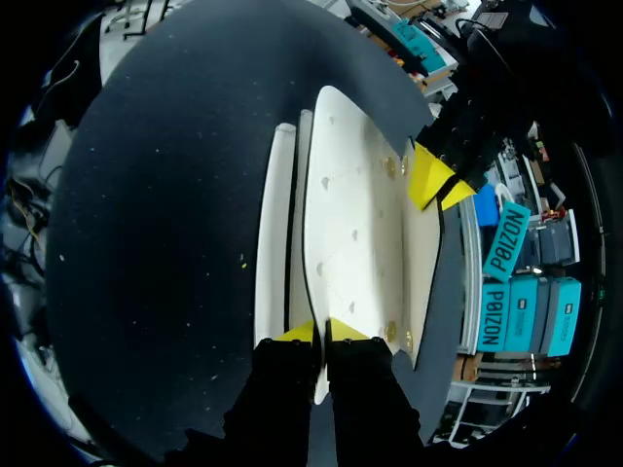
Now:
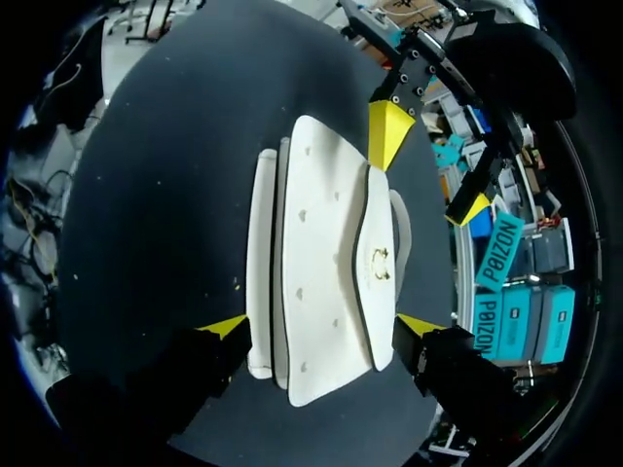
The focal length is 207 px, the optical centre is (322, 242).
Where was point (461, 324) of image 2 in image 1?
[469, 314]
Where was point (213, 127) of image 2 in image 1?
[222, 99]
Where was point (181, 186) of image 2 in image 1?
[186, 157]
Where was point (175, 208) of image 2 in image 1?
[179, 180]
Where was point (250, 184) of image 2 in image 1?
[262, 156]
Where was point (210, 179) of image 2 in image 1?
[219, 150]
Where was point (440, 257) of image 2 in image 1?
[451, 243]
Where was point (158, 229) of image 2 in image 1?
[159, 203]
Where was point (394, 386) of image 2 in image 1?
[410, 377]
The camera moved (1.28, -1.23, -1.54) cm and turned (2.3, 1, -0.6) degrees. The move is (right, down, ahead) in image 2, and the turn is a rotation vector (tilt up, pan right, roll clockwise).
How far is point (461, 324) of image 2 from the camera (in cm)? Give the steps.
In image 1: (469, 314)
Lens distortion: too large to triangulate
Estimated depth ≈ 77.0 cm
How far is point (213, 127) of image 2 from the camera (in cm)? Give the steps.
In image 1: (222, 99)
Lens distortion: too large to triangulate
Estimated depth ≈ 14.5 cm
